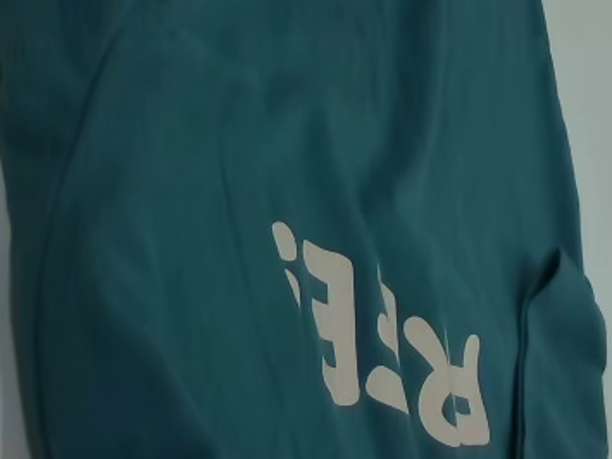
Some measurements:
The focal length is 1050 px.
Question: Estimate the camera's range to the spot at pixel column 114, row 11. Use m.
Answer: 0.280 m

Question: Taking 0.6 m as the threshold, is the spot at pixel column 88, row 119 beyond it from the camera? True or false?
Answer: false

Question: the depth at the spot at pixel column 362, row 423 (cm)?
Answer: 35.9 cm

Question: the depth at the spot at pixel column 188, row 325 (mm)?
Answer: 285 mm

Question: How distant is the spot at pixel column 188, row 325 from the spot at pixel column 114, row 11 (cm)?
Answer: 8.6 cm

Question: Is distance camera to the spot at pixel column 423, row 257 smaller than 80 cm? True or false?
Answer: true

